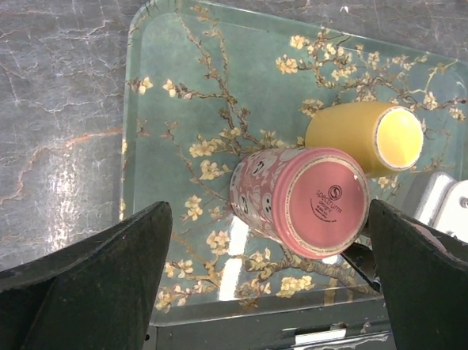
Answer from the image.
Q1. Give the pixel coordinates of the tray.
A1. (169,79)

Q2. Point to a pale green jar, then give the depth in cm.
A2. The camera can't see the pale green jar from here.

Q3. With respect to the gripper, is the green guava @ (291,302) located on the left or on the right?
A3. This image doesn't seem to have a green guava in it.

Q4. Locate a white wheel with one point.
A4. I don't see any white wheel in this image.

